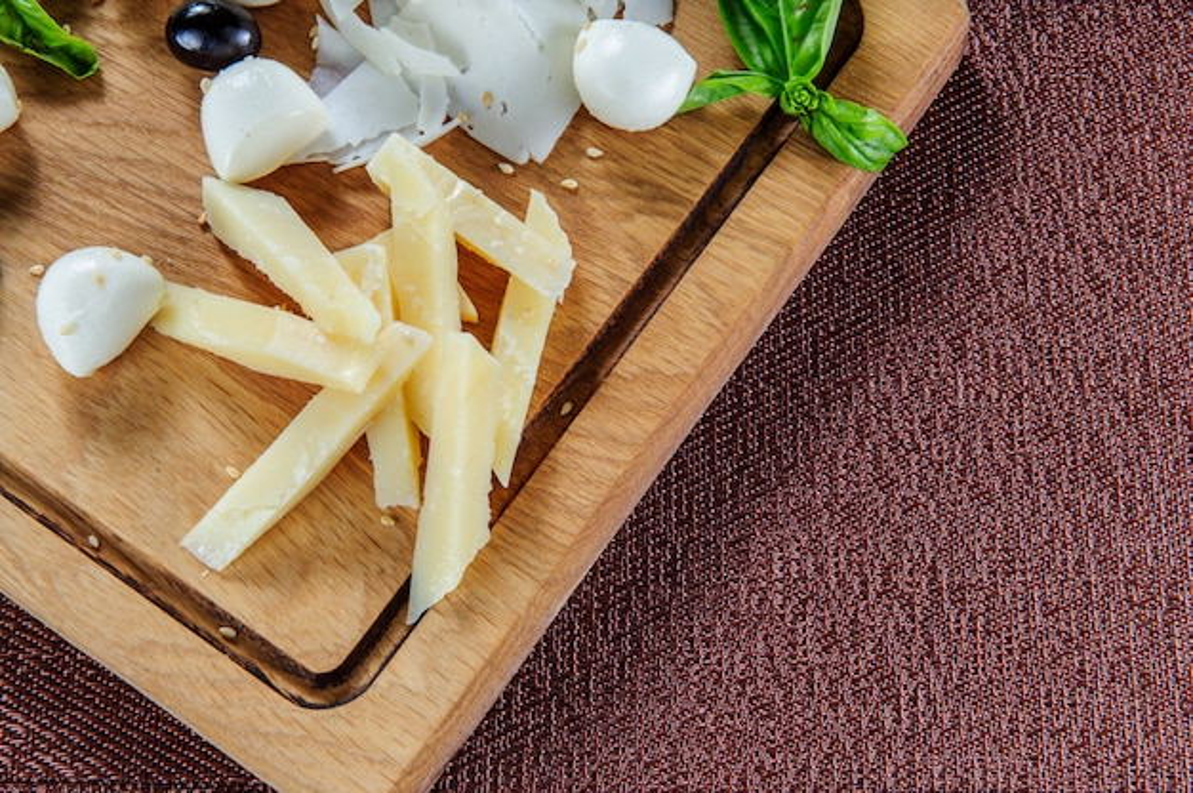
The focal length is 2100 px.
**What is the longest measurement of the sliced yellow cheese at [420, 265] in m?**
It comes to about 0.062 m.

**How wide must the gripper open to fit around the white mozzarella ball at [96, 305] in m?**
Somewhere near 0.024 m.

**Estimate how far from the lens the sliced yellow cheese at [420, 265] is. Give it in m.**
Approximately 0.455 m.

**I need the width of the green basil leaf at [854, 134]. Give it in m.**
Around 0.014 m, I'd say.

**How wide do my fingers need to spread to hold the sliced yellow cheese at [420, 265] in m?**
0.014 m or so.

